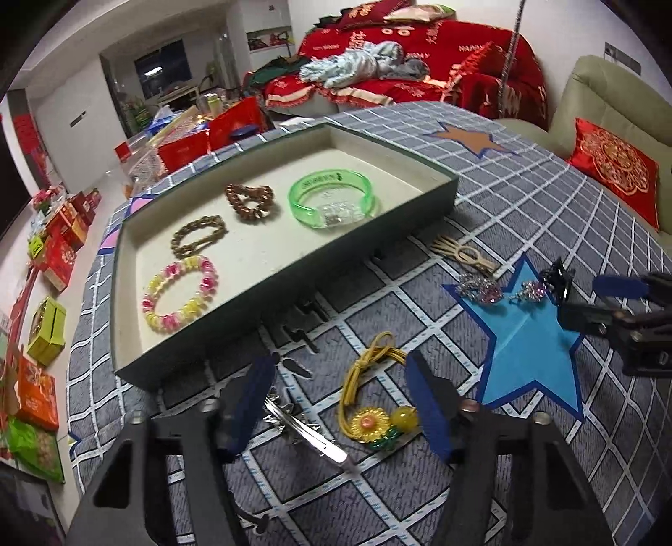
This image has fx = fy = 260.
<question>What's the range from the camera to the dark green tray at x=261, y=290? (Unit: cm) Use a full sentence.</question>
<answer>The camera sees the dark green tray at x=261, y=290 at a depth of 13.8 cm.</answer>
<question>Relative to the surface at x=322, y=445, how far back does the surface at x=317, y=241 sit? (Unit: cm) Use a full sentence.</question>
<answer>The extra depth of the surface at x=317, y=241 over the surface at x=322, y=445 is 9.2 cm.</answer>
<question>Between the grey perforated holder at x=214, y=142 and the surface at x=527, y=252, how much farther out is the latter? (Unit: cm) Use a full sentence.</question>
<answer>No grey perforated holder in view, so I can't say.</answer>
<question>Give a pixel on the sunflower, and its distance along the optical axis in cm.</question>
<answer>x=372, y=420, 11.0 cm</answer>
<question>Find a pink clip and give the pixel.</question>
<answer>I'd need a view that shows the pink clip, and this one doesn't.</answer>
